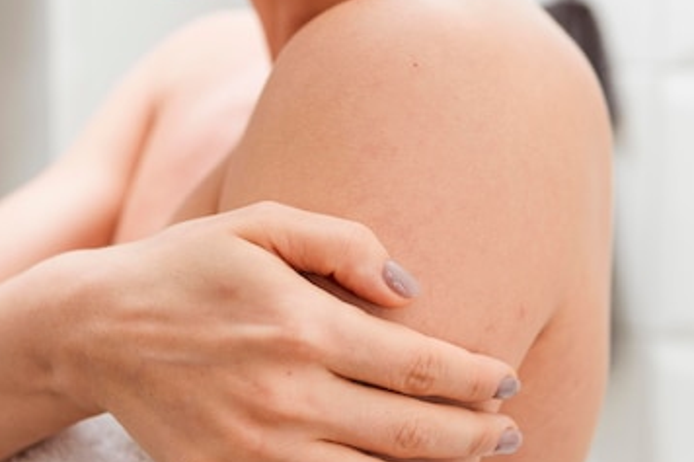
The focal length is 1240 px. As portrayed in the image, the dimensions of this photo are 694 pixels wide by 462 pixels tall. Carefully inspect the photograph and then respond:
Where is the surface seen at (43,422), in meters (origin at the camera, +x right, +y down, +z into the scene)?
(-0.13, 0.08, 0.54)

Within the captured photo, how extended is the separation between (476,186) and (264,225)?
0.26 feet

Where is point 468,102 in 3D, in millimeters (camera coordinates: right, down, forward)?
(44, -46, 453)

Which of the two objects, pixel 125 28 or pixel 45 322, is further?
pixel 125 28

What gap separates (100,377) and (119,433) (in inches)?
4.4

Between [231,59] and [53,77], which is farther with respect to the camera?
[53,77]

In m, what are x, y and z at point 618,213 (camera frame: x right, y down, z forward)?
(0.26, -0.02, 1.19)

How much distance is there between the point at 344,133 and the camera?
0.45m

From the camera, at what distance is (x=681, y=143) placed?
3.73ft

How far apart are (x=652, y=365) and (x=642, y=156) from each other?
19 cm

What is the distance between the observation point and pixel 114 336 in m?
0.45

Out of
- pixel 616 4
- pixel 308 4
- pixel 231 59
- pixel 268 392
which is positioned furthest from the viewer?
pixel 616 4

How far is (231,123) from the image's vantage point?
0.69 meters

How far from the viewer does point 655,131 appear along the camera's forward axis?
1.16m

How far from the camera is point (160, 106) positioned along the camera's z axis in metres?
0.77

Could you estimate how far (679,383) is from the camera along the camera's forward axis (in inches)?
45.3

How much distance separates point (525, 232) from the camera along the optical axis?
46cm

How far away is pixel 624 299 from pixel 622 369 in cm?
7

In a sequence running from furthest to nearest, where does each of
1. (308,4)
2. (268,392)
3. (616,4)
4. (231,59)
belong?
1. (616,4)
2. (231,59)
3. (308,4)
4. (268,392)

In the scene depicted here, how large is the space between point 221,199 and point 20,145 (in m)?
0.79

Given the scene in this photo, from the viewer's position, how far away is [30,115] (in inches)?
48.2

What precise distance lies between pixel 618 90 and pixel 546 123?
73cm

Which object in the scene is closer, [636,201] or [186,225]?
[186,225]
